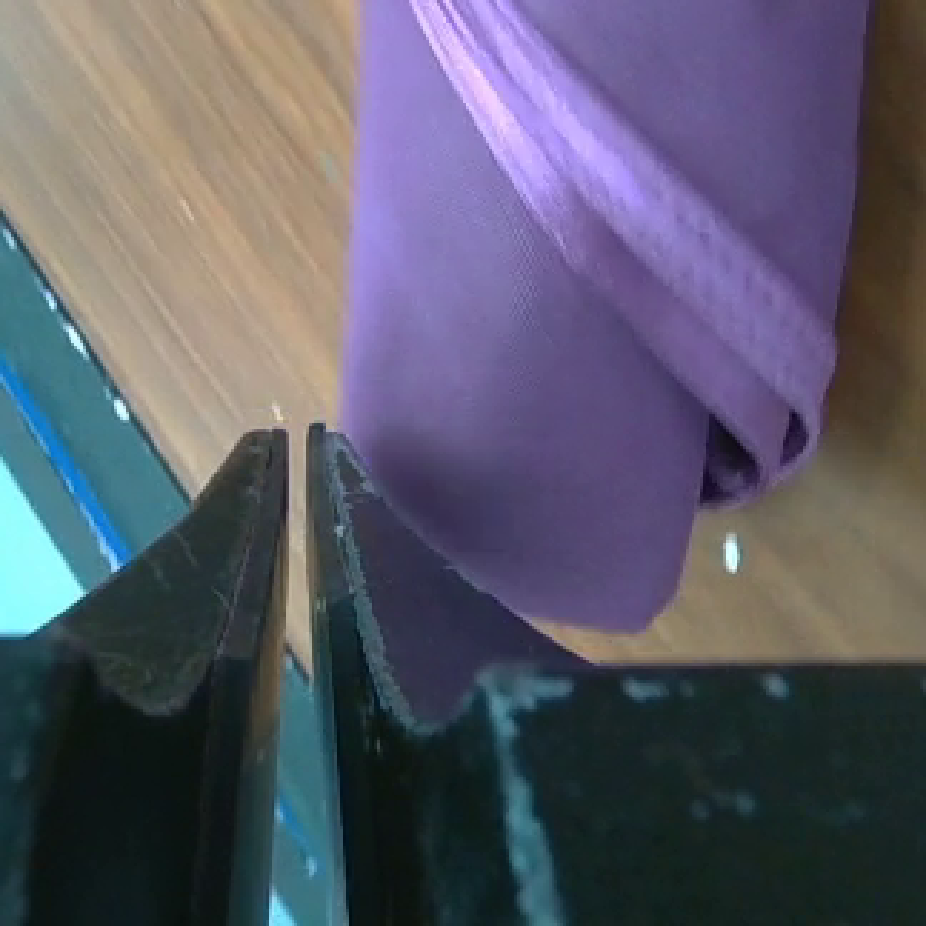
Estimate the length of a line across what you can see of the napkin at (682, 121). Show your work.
Actual span: about 5.2 cm
Endpoints: (358, 121), (858, 121)
Span in the image = 858 - 358 = 500 px
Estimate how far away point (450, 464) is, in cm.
13.4
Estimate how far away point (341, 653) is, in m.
0.08
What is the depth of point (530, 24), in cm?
10.7
